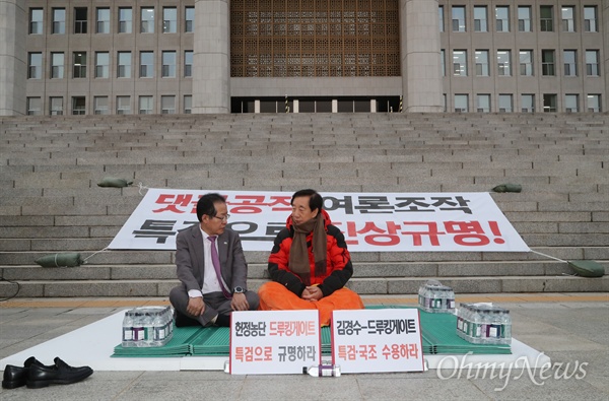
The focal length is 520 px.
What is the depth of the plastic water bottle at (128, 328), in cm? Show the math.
Opposite edges: (128, 310), (127, 347)
Real span parallel to the image plane ≈ 30.5 cm
Span in the image = √((128 − 127)² + (347 − 310)²) = 37 px
Depth = focal length × real span ÷ span in the image = 520 × 30.5 ÷ 37 = 428.6 cm
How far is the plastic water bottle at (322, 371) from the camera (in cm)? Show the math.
Opposite edges: (304, 370), (340, 371)
Real span parallel to the image plane ≈ 25.8 cm
Span in the image = √((340 − 304)² + (371 − 370)²) = 36 px
Depth = focal length × real span ÷ span in the image = 520 × 25.8 ÷ 36 = 372.7 cm
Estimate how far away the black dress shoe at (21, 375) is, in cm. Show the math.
Opposite edges: (1, 382), (47, 365)
Real span parallel to the image plane ≈ 33.4 cm
Span in the image = √((47 − 1)² + (382 − 365)²) = 49 px
Depth = focal length × real span ÷ span in the image = 520 × 33.4 ÷ 49 = 354.4 cm
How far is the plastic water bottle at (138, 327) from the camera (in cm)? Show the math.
Opposite edges: (137, 311), (139, 346)
Real span parallel to the image plane ≈ 29.0 cm
Span in the image = √((139 − 137)² + (346 − 311)²) = 35 px
Depth = focal length × real span ÷ span in the image = 520 × 29.0 ÷ 35 = 430.9 cm
